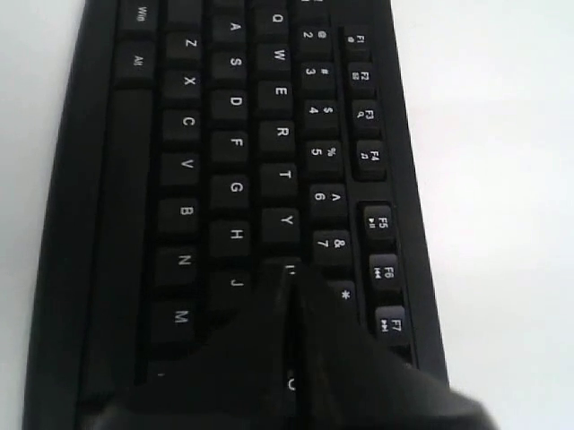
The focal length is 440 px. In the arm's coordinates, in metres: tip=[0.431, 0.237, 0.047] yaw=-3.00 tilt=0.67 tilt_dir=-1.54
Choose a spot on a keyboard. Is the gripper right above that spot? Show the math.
Keyboard: pixel (234, 142)
Going straight down, the gripper lands at: (278, 324)
Offset right in the picture ≈ -0.019 m
Offset up in the picture ≈ 0.069 m
Picture right, in the arm's axes = (cos(yaw), sin(yaw)) = (cos(-3.00), sin(-3.00)) = (-0.990, -0.141)
Picture up, in the arm's axes = (-sin(yaw), cos(yaw)) = (0.141, -0.990)
Move = offset right * picture right + offset up * picture up = -0.019 * (-0.990, -0.141) + 0.069 * (0.141, -0.990) = (0.029, -0.066) m
New position = tip + move = (0.431, 0.237) + (0.029, -0.066) = (0.460, 0.171) m
Distance to move = sqrt(0.029^2 + (-0.066)^2) = 0.072 m
Lined up (within 0.02 m)? 0.072 >= 0.02, so no
